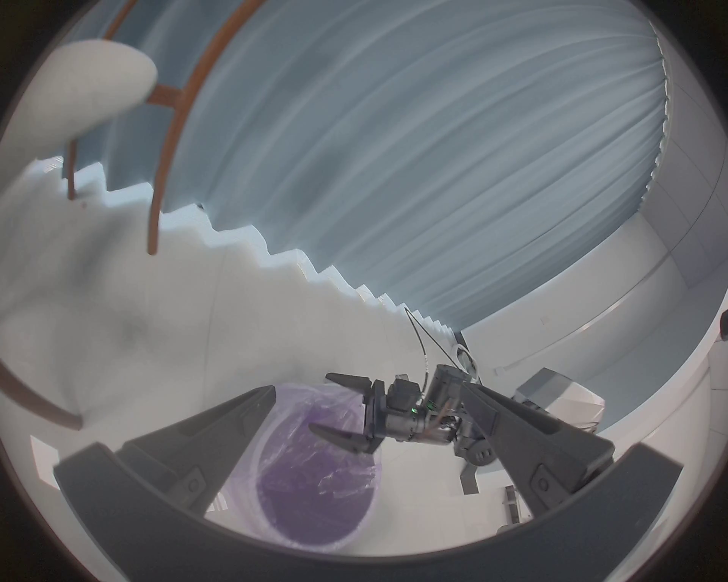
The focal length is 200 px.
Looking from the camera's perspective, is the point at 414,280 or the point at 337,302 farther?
the point at 414,280

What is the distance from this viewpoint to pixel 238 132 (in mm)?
359

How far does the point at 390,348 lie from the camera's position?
0.982 metres

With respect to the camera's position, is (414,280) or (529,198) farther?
(414,280)

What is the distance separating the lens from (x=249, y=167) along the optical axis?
382mm

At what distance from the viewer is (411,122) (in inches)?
14.72

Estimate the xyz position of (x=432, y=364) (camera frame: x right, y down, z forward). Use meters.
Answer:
(0.468, 0.506, 1.269)

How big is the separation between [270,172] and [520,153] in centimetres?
81.0

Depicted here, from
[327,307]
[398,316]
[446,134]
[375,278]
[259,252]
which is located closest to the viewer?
[446,134]

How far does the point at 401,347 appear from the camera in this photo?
106.4 centimetres

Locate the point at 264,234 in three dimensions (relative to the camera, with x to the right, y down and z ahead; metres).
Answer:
(-0.347, -0.197, 0.624)

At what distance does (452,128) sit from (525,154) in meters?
0.299

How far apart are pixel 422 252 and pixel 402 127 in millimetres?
563

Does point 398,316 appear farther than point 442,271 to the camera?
Yes

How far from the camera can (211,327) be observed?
1.311ft

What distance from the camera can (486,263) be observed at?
41.03 inches

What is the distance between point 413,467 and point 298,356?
0.666 m

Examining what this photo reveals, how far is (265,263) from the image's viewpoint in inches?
25.40

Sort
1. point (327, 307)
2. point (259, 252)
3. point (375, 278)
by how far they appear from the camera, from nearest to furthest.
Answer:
point (259, 252) < point (327, 307) < point (375, 278)

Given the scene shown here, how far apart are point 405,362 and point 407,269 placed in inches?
19.50

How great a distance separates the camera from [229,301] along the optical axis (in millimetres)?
472

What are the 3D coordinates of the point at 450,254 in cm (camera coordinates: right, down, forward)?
(42.7, -18.4, 92.1)

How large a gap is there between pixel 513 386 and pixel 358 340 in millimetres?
1925
